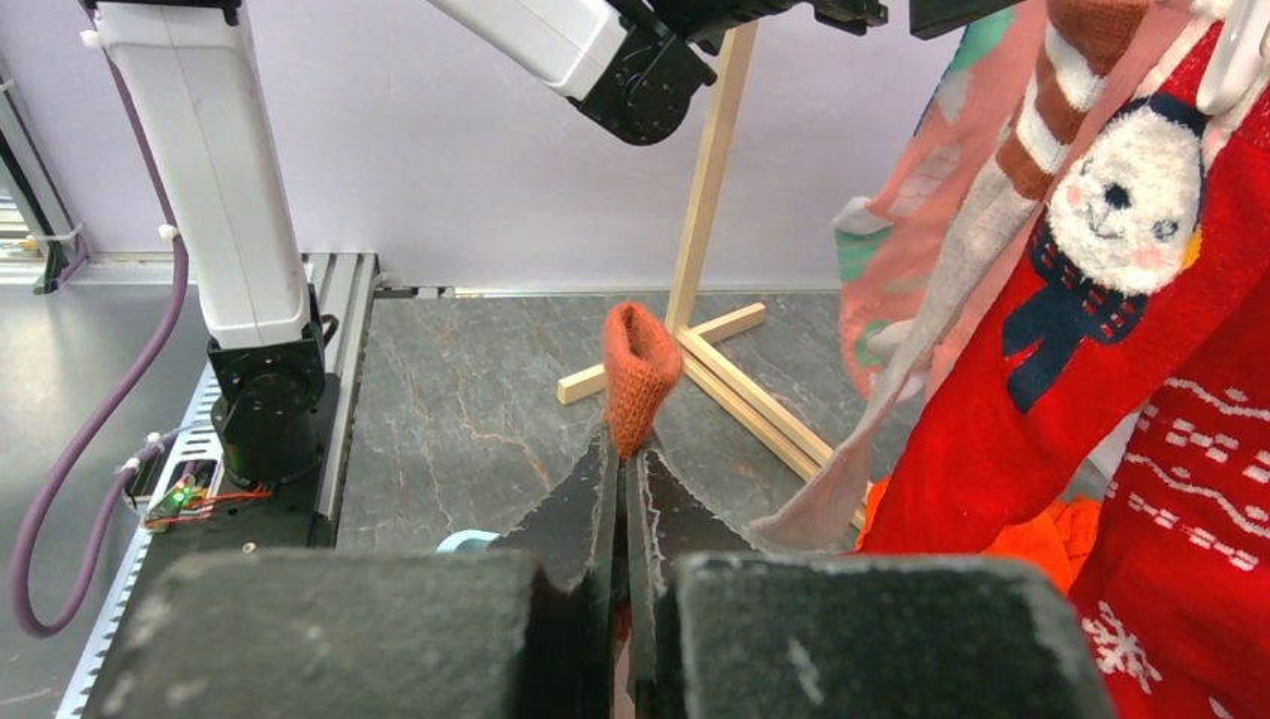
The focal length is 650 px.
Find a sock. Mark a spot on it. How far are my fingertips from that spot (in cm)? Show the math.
Where the fingertips would meet: at (624, 435), depth ≈ 15.0 cm
Sock: at (641, 351), depth ≈ 13.3 cm
Forward = object depth - fingertip depth = 13.3 - 15.0 = -1.7 cm
Right of the fingertips ≈ 0.4 cm
Down from the fingertips ≈ -1.9 cm
Straight-line distance = sqrt(forward^2 + right^2 + down^2) = sqrt((-1.7)^2 + 0.4^2 + (-1.9)^2) = 2.6 cm
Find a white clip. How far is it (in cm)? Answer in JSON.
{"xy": [1236, 60], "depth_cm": 13.3}
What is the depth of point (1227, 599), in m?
0.148
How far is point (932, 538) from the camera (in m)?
0.212
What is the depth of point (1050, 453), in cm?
16.6
